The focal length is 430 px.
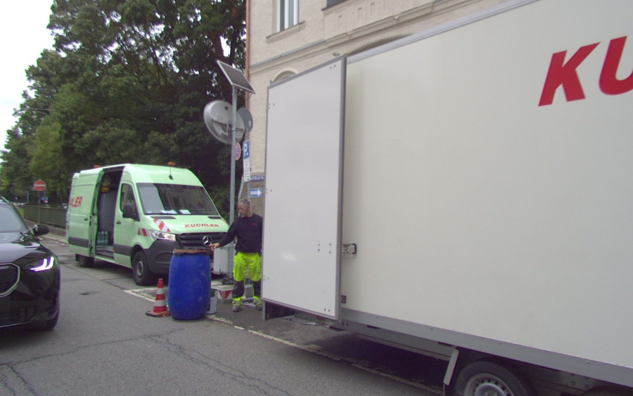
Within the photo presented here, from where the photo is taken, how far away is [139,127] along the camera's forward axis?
2545 centimetres

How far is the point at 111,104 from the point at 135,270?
18084 mm

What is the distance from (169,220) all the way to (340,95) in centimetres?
593

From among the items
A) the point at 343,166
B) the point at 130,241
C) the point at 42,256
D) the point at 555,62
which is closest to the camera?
the point at 555,62

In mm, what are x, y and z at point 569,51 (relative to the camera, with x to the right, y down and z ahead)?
(1527, -859, 2547)

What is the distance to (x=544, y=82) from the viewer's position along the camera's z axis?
2.62 metres

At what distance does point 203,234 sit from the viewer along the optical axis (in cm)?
870

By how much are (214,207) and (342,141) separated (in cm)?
699

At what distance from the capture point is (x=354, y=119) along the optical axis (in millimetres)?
3786

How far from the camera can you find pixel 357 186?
3.70 meters

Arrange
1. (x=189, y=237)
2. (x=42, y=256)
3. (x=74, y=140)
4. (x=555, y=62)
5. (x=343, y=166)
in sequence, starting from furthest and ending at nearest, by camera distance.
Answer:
(x=74, y=140) > (x=189, y=237) > (x=42, y=256) > (x=343, y=166) > (x=555, y=62)

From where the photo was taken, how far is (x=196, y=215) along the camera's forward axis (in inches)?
371

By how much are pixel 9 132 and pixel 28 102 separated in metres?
24.1

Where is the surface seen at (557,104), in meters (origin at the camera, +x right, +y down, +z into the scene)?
(1.46, -0.55, 2.56)

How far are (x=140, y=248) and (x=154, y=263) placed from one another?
2.49 ft

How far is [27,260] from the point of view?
492 centimetres

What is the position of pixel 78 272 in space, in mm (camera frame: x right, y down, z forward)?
(-5761, 1754, 10390)

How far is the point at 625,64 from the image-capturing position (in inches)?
92.2

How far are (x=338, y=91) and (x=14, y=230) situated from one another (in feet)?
19.6

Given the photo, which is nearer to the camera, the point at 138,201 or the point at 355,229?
the point at 355,229

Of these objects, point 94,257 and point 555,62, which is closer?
point 555,62

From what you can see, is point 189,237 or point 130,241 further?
point 130,241

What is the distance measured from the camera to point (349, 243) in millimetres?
3663
